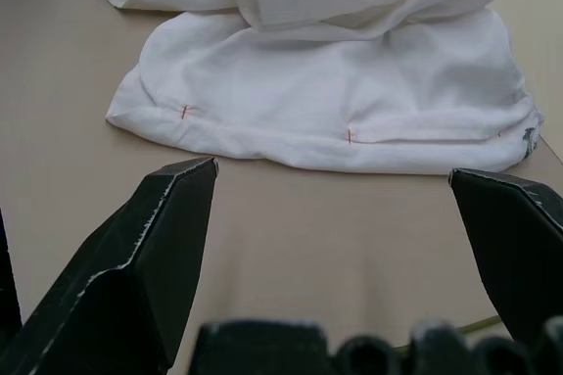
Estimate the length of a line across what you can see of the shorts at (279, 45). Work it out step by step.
Real span: about 27.0 cm
Opposite edges: (144, 45), (510, 45)
Span in the image = 510 - 144 = 366 px
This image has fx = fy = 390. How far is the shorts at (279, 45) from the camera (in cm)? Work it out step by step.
Depth = focal length * real span / span in the image = 390 * 27.0 / 366 = 28.8 cm
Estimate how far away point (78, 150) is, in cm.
19.9
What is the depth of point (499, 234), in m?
0.079
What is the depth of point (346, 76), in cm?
28.2
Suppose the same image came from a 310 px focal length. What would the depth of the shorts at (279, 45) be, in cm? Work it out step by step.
Depth = focal length * real span / span in the image = 310 * 27.0 / 366 = 22.9 cm
